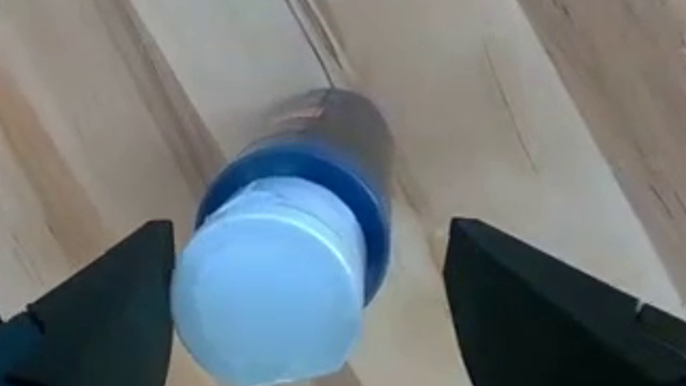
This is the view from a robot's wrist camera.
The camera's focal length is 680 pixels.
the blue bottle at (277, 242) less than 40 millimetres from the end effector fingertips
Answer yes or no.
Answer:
Yes.
